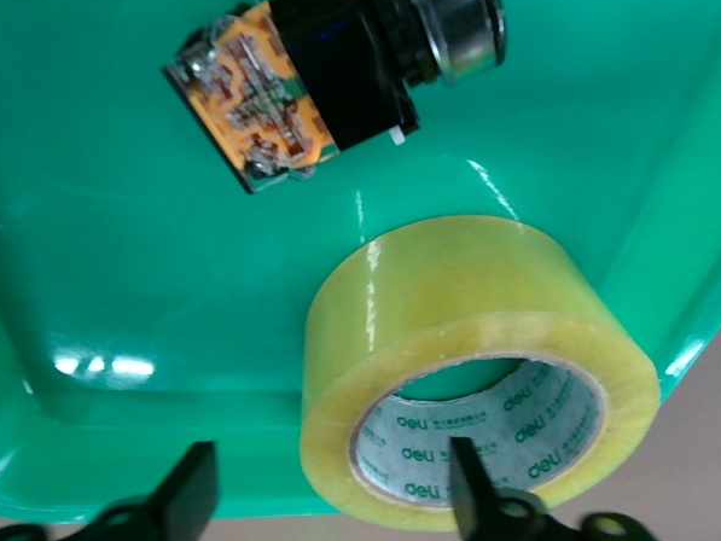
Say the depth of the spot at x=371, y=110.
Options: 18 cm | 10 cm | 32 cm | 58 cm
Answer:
10 cm
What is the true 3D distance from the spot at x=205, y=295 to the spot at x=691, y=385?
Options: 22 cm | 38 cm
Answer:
22 cm
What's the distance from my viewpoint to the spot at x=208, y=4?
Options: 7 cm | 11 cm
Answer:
11 cm
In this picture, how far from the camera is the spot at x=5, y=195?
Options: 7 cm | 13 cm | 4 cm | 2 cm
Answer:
13 cm
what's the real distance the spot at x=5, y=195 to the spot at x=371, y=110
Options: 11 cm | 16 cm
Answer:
11 cm
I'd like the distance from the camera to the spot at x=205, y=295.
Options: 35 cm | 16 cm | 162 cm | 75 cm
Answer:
16 cm
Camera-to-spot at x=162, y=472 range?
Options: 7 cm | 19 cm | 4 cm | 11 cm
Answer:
19 cm
